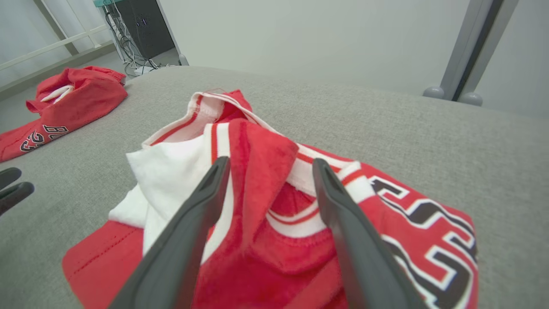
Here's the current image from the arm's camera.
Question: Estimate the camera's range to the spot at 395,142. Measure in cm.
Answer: About 18.0 centimetres

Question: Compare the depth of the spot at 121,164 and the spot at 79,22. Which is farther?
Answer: The spot at 79,22

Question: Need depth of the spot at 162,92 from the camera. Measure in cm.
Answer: About 34.8 centimetres

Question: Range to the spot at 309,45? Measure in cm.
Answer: About 56.3 centimetres

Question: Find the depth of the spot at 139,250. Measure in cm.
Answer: About 13.1 centimetres

